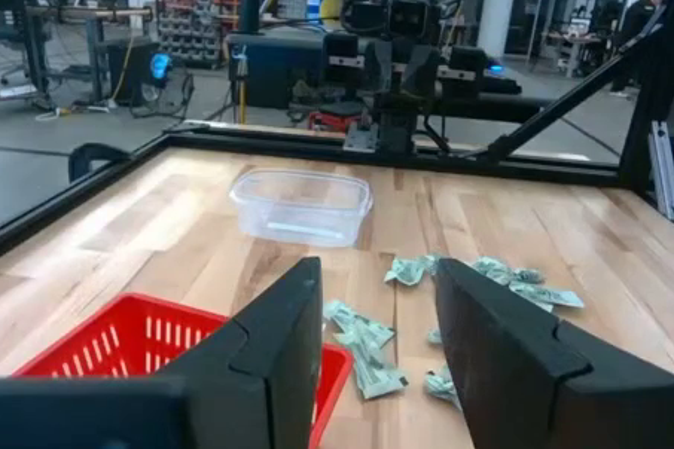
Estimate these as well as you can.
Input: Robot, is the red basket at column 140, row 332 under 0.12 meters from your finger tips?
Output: nope
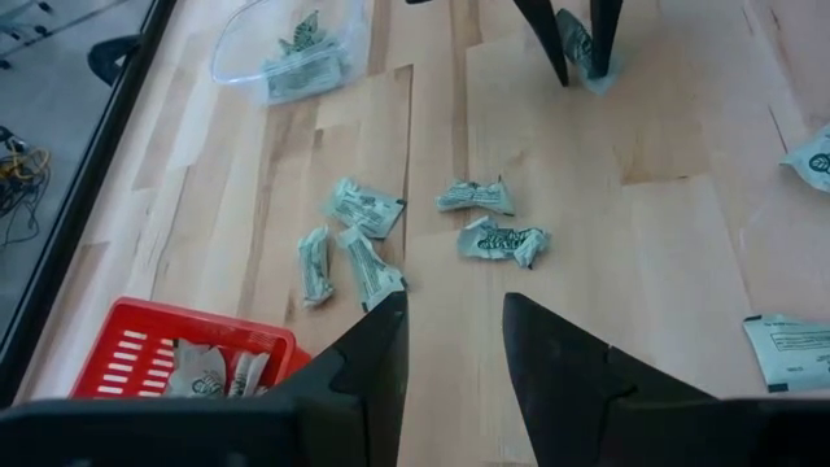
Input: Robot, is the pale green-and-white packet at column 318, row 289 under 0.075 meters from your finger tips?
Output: nope
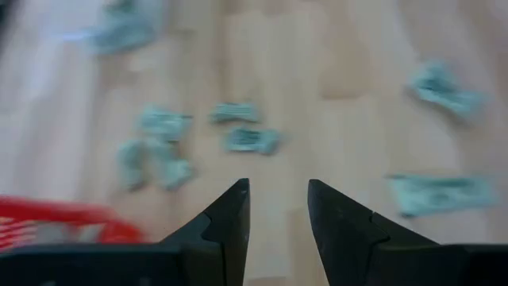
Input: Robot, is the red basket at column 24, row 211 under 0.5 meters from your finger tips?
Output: yep
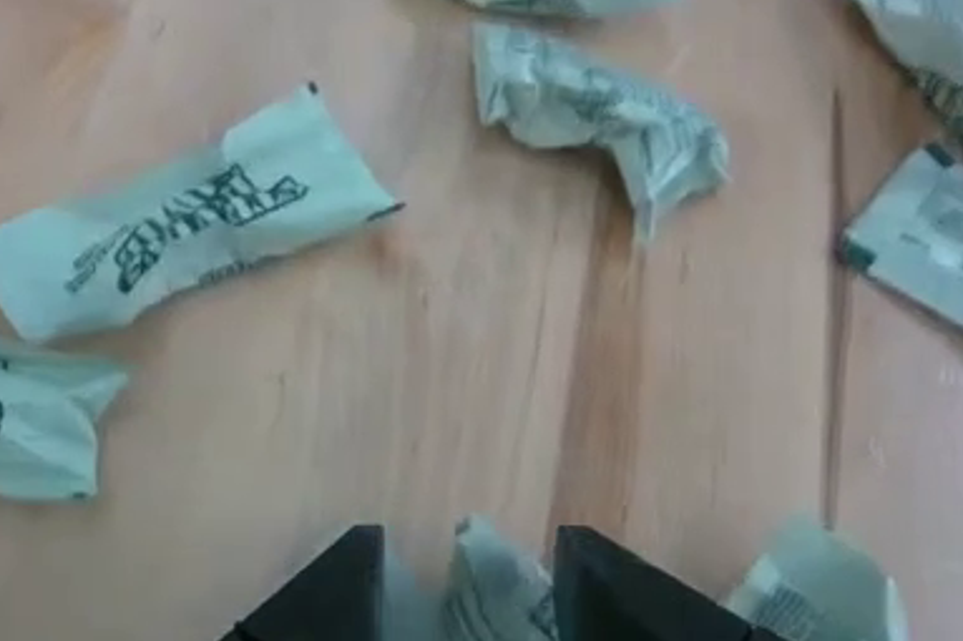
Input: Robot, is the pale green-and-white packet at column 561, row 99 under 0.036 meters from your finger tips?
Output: nope
